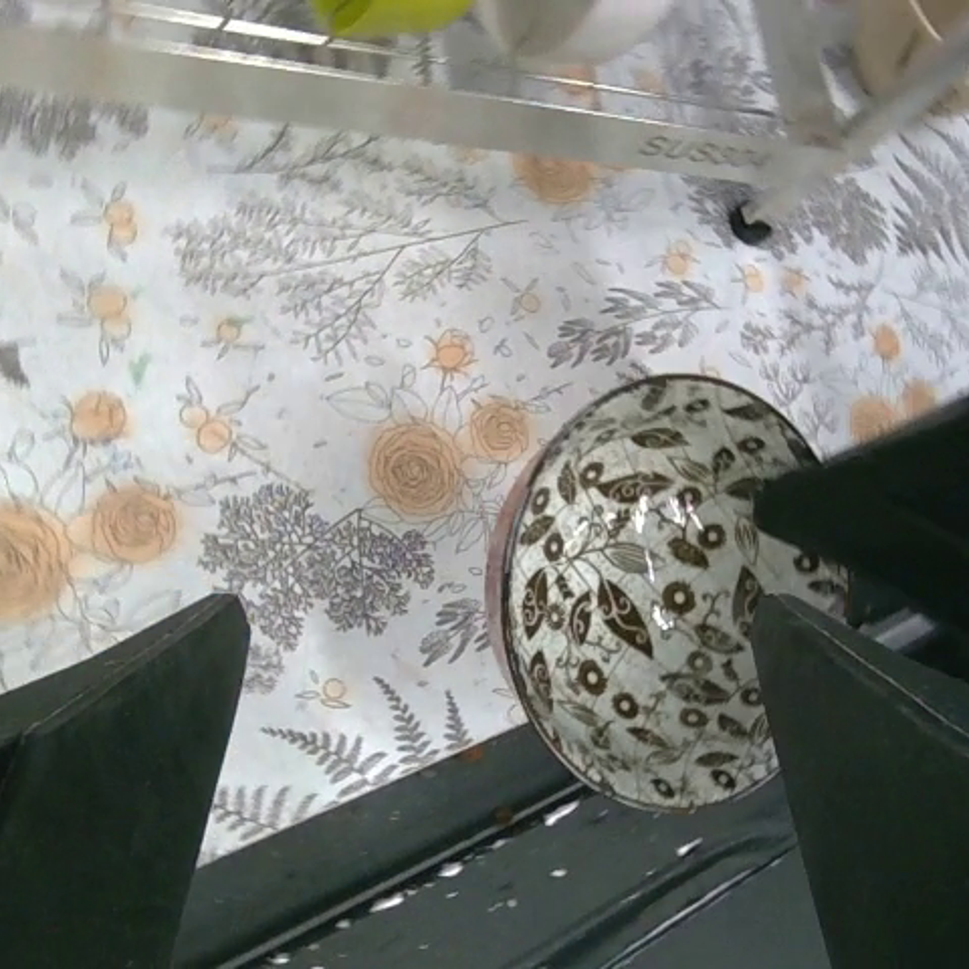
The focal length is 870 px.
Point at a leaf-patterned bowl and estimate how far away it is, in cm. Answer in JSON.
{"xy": [634, 566], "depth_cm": 27.8}
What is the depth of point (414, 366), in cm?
35.7
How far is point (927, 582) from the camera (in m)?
0.23
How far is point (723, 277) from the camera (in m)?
0.44
